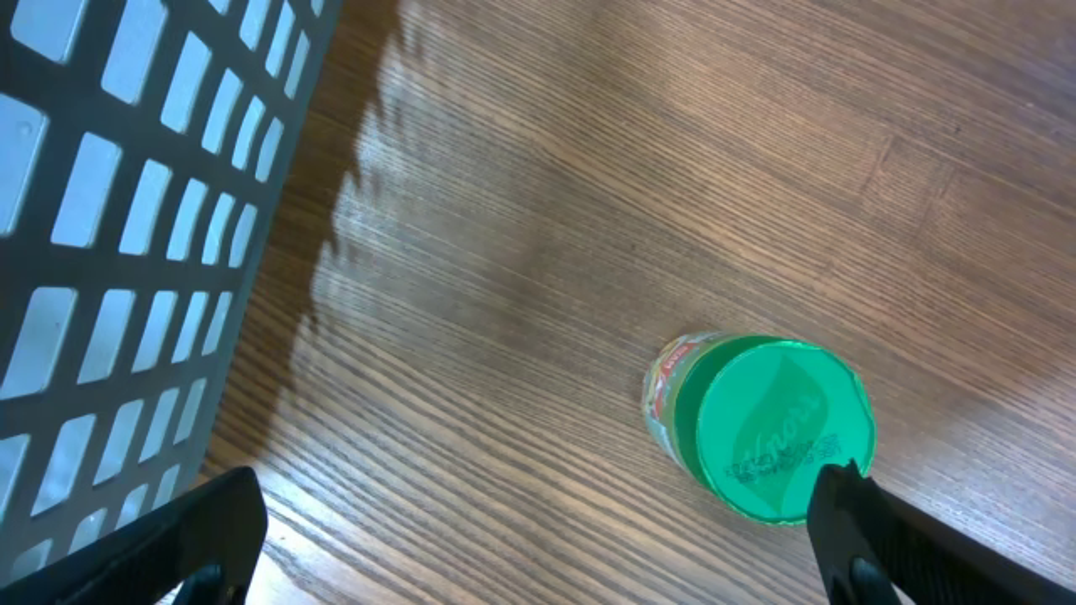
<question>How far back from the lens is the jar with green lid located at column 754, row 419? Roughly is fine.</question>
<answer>0.19 meters</answer>
